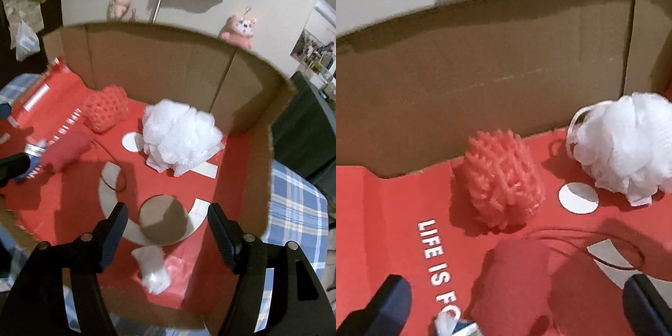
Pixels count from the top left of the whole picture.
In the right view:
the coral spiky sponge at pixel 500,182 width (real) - 1.8 inches
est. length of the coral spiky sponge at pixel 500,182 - 2.8 inches
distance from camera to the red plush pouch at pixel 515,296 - 6.8 inches
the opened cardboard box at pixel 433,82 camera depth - 8.5 inches
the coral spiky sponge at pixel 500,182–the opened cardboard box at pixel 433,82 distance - 3.6 inches
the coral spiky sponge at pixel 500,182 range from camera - 7.6 inches
